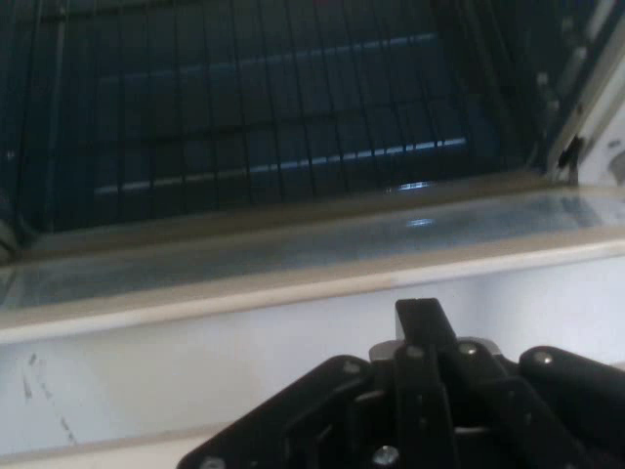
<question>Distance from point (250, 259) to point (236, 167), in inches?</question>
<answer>approx. 3.3 inches</answer>
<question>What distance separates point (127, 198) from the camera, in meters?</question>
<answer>approx. 0.459 meters</answer>
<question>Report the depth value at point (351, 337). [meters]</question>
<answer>approx. 0.417 meters</answer>
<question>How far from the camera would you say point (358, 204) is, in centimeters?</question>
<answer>approx. 43.5 centimeters</answer>
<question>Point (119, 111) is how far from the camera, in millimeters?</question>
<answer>approx. 494 millimeters</answer>
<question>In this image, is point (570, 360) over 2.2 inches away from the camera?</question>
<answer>yes</answer>
